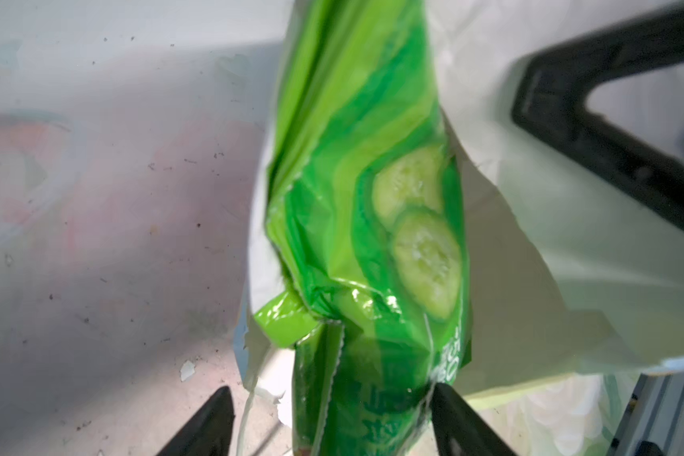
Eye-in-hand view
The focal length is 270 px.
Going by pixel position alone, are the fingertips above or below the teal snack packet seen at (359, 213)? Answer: The fingertips appear below the teal snack packet seen at (359, 213) in the image.
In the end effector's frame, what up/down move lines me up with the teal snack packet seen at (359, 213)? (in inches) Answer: Go 2.3 in up.
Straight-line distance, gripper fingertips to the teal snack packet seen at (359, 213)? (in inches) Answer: My estimate: 2.4 in.
